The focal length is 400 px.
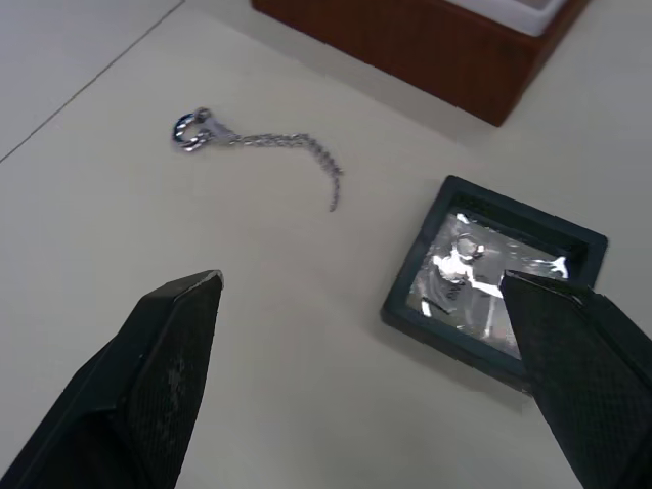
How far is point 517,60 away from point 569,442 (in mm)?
166

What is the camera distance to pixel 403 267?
0.173 metres

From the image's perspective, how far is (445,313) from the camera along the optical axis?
172 mm

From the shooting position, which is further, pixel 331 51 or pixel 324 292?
pixel 331 51

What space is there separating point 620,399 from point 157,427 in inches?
2.81

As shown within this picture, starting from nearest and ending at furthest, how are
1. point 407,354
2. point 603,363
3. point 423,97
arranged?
point 603,363 → point 407,354 → point 423,97

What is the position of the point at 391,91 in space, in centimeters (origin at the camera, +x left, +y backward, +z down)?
(-3.7, -22.7, -8.6)

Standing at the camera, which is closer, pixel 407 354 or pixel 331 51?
pixel 407 354

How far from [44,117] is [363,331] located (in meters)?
0.233

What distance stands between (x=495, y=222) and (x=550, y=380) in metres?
0.118

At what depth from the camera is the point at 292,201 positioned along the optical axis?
205 millimetres

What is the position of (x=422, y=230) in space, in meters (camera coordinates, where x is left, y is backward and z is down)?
(-0.042, -0.178, -0.006)

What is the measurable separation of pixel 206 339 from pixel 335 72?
0.191m

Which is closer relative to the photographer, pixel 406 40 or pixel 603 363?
pixel 603 363

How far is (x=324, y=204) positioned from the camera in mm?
203

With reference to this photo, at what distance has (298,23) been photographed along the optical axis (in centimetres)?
23.5

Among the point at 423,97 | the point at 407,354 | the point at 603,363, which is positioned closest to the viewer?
the point at 603,363

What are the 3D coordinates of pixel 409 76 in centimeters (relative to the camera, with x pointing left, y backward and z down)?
(-4.6, -22.2, -9.2)

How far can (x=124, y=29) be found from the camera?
26.7cm

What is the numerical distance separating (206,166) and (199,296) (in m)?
0.149

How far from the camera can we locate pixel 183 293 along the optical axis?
7.7cm

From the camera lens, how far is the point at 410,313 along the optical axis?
0.539ft

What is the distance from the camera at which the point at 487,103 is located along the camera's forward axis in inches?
8.11
